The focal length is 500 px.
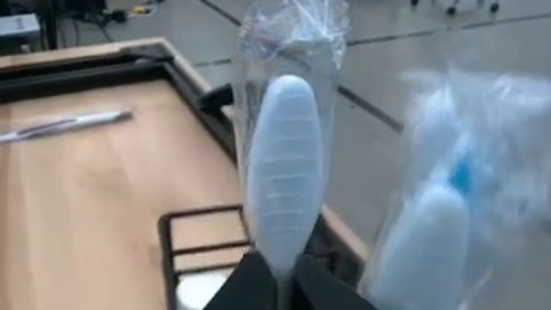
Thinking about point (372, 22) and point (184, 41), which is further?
point (372, 22)

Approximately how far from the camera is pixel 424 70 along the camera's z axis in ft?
10.249

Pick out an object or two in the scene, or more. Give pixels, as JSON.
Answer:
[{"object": "wrapped toothbrush", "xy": [427, 236]}]

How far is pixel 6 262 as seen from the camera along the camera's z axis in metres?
0.336

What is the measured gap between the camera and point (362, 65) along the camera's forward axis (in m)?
3.192

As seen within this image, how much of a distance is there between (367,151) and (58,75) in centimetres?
180.9

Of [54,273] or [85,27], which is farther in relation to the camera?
[85,27]

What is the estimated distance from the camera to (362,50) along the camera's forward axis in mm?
3451

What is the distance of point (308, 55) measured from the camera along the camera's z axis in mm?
88

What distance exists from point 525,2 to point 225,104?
15.746 ft

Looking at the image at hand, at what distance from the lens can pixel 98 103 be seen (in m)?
0.574

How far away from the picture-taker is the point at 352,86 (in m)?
2.915

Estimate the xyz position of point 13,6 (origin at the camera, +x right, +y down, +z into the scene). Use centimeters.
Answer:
(-181.6, -102.4, 338.3)

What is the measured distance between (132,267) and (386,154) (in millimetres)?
2002

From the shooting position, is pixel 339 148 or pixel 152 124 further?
pixel 339 148

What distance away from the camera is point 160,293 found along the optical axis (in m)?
0.320

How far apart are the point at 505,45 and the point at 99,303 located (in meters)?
3.764

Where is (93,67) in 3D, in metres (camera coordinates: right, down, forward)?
(-0.238, -0.114, 0.645)
